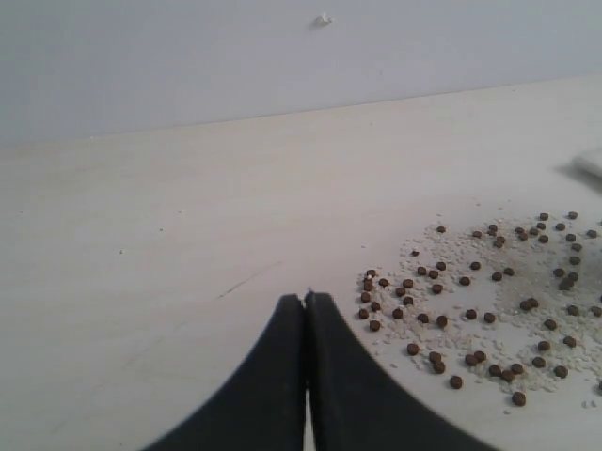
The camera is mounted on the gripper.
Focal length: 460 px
In camera coordinates, point <237, 159> has a depth of 58.0cm.
The photo places point <523, 423> at a depth of 27.4cm.
Seen from the camera, of point <487, 94> and point <581, 227> the further one is point <487, 94>.
From where the picture was taken, point <374, 203> is about 47.5cm away.
Subtracting the depth of point <390, 302> from that of point <356, 142> gives 23.4cm.
Between point <581, 227> and point <523, 423>, the distance is 21.4cm.
The distance from point <356, 142> to point <390, 302> is 28.1cm.
